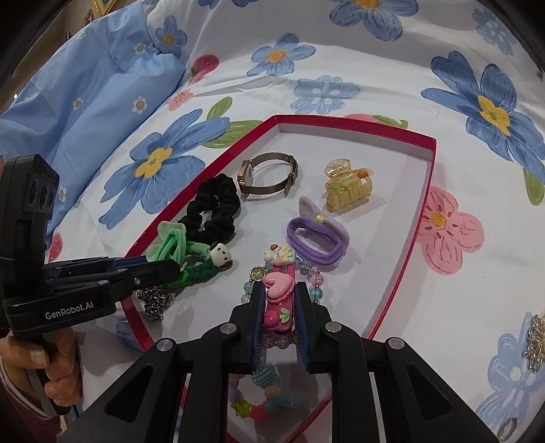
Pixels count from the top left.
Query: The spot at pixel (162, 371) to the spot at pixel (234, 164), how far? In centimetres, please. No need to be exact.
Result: About 23 cm.
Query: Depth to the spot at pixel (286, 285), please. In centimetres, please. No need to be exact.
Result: About 12 cm.
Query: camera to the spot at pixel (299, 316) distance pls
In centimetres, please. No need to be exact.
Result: About 9 cm.
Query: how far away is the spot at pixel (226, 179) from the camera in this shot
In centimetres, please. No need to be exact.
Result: Roughly 20 cm from the viewpoint.
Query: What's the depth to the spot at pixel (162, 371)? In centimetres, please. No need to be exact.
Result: It's 5 cm away.
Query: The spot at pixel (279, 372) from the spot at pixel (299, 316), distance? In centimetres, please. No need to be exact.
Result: About 5 cm.
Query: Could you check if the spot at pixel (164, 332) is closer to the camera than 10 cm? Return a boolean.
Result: false
